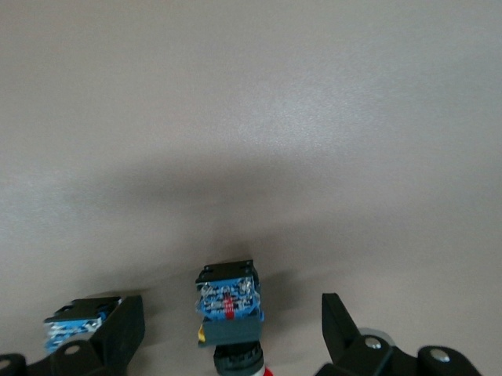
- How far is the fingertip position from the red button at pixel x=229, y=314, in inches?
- About 0.7 inches.
